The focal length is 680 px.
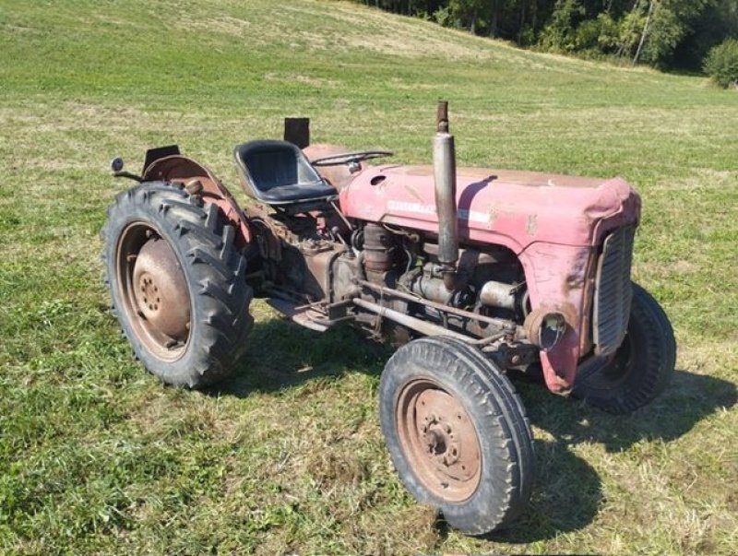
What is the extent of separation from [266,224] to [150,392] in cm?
114

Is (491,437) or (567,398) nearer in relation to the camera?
(491,437)

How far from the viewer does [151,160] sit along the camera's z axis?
167 inches

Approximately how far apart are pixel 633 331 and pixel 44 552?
290cm

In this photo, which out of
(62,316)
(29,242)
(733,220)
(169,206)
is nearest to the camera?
(169,206)

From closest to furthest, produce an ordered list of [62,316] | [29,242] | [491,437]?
[491,437], [62,316], [29,242]

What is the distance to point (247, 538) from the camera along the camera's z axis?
2693mm

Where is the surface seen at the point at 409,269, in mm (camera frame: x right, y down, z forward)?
(205, -42, 3490)

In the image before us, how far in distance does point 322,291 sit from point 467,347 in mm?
1280

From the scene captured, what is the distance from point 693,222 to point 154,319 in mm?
6131

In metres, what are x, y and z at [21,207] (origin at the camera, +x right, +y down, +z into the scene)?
(-3.47, -0.71, 6.82)

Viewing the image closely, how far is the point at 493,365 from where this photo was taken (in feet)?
8.81

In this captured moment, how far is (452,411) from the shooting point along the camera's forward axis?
2820 mm

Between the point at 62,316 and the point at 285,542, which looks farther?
the point at 62,316

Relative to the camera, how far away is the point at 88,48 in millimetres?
21125

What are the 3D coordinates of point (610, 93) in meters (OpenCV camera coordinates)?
(9.12, -6.98, 25.83)

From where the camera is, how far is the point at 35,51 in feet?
64.1

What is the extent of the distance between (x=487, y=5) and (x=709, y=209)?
4748cm

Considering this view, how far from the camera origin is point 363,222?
3.64 metres

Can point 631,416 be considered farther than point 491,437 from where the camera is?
Yes

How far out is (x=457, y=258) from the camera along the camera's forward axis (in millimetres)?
3018

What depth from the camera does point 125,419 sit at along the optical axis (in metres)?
3.44

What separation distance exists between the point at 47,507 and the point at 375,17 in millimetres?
42459
